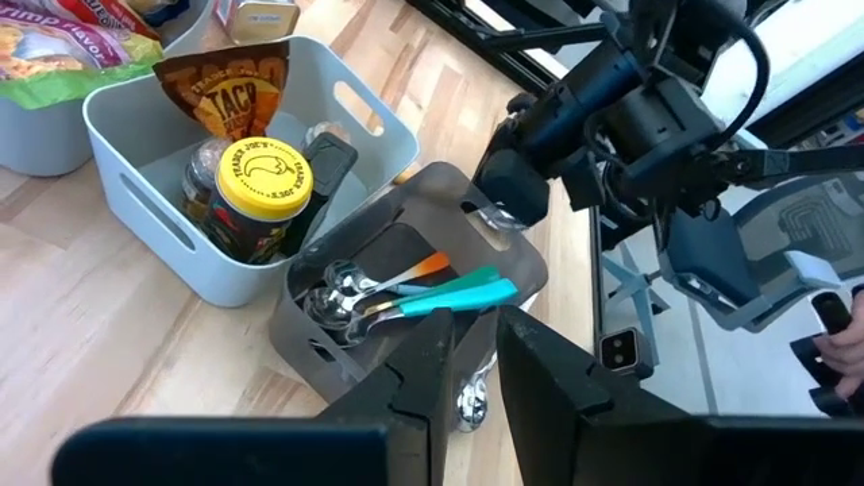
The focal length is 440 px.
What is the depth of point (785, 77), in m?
3.527
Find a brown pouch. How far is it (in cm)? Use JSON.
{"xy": [227, 84], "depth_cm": 27.2}
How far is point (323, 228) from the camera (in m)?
0.360
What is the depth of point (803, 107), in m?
3.495
